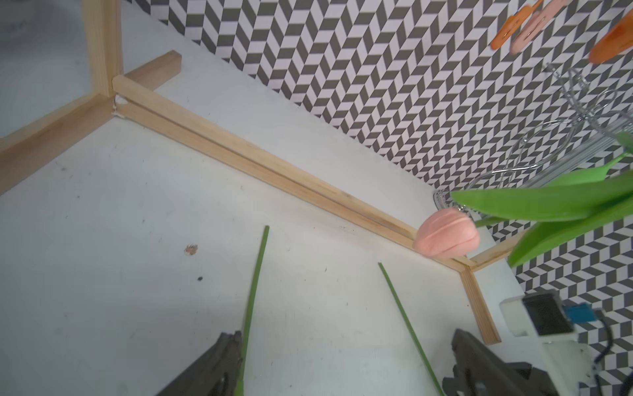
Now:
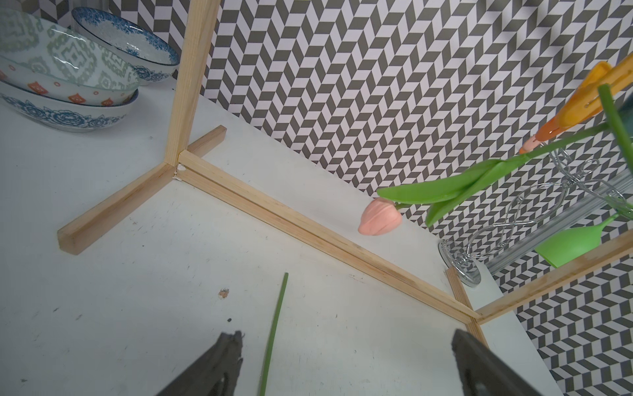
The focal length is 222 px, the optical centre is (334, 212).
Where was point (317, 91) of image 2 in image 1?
[294, 7]
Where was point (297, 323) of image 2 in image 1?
[281, 277]
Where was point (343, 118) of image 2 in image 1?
[327, 45]
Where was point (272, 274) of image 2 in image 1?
[250, 227]
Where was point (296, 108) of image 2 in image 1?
[269, 32]
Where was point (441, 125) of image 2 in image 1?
[442, 54]
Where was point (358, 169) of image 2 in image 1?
[347, 112]
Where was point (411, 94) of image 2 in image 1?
[408, 10]
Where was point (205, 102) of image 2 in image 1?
[153, 22]
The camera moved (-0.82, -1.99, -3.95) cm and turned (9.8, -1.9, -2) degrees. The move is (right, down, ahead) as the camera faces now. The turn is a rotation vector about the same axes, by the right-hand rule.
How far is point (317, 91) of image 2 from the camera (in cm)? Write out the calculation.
In image 1: (294, 7)
Lens distortion: small, but non-square pixels can throw off triangulation
Estimated depth ≈ 47.9 cm
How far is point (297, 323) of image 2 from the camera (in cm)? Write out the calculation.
In image 1: (281, 277)
Lens distortion: small, but non-square pixels can throw off triangulation
Estimated depth ≈ 27.1 cm
